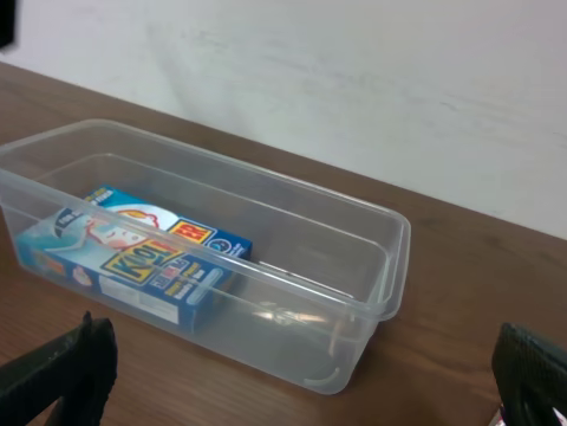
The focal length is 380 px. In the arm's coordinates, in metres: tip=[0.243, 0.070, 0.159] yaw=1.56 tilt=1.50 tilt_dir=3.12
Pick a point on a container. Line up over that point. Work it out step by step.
Container: pixel (311, 297)
Where the gripper would land: below the picture
Offset right in the picture ≈ 0.015 m
Offset up in the picture ≈ 0.108 m
Picture right, in the arm's axes = (cos(yaw), sin(yaw)) = (cos(1.56), sin(1.56)) = (0.011, 1.000)
Picture up, in the arm's axes = (-sin(yaw), cos(yaw)) = (-1.000, 0.011)
Move = offset right × picture right + offset up × picture up = 0.015 × (0.011, 1.000) + 0.108 × (-1.000, 0.011) = (-0.108, 0.016) m
New position = tip + move = (0.243, 0.070) + (-0.108, 0.016) = (0.135, 0.086) m
Length of the move = √((-0.108)² + 0.016²) = 0.109 m
Lined up to begin with (within 0.02 m)? 0.109 ≥ 0.02, so no
